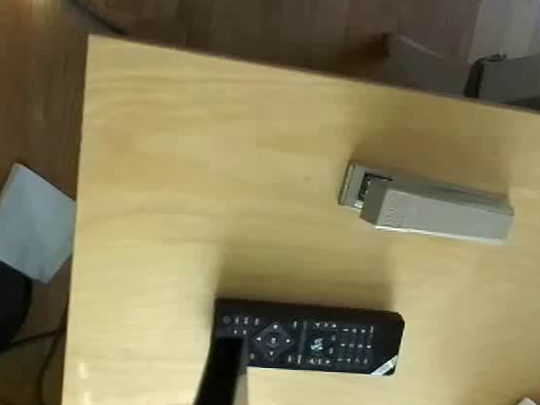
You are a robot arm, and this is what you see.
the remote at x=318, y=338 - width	5.6 centimeters
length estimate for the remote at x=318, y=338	15.5 centimeters
